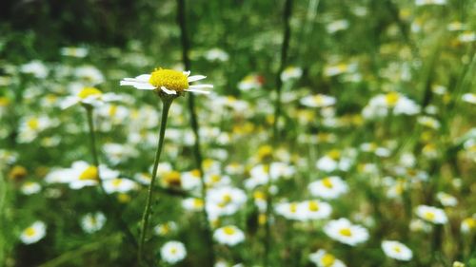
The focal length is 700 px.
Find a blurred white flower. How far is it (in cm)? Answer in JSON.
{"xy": [346, 232], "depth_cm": 32.5}
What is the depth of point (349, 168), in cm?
39.7
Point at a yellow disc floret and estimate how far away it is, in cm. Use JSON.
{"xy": [168, 80], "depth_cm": 19.2}
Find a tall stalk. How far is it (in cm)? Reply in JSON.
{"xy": [155, 166], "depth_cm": 18.4}
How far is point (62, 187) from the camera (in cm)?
42.0
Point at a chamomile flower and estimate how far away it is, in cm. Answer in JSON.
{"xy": [168, 82], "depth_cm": 19.2}
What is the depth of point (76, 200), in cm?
38.5
